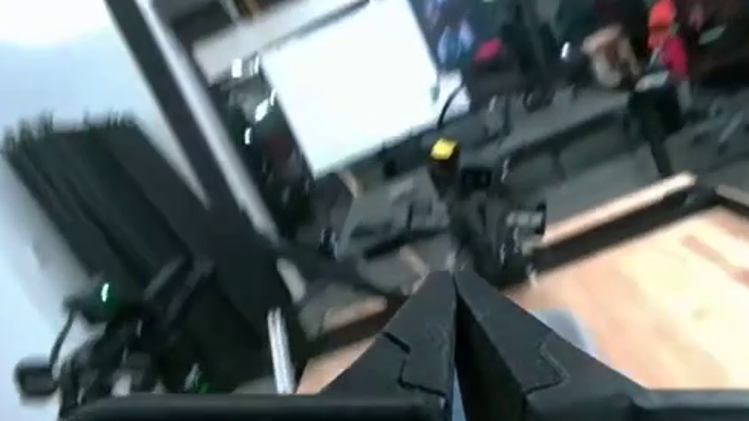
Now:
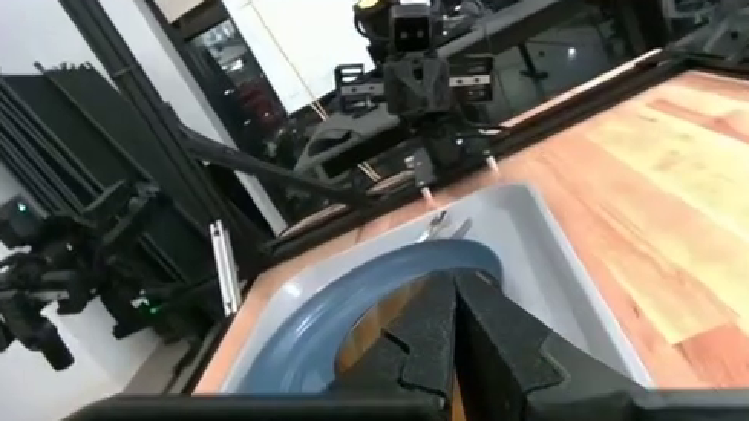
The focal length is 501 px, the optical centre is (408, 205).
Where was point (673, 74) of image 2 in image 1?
[701, 208]
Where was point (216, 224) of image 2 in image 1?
[275, 312]
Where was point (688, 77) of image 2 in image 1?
[716, 215]
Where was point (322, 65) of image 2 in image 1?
[355, 139]
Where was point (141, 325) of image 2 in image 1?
hidden
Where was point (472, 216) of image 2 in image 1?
hidden
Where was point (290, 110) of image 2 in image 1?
[316, 173]
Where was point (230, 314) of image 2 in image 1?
hidden
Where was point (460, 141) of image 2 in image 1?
[503, 255]
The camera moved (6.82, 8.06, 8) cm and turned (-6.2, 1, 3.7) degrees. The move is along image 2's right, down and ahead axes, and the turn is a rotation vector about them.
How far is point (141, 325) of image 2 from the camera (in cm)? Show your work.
Match in image 1: hidden, so can't triangulate
Estimated depth ≈ 86.4 cm
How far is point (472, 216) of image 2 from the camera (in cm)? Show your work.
Match in image 1: hidden, so can't triangulate
Estimated depth ≈ 59.4 cm
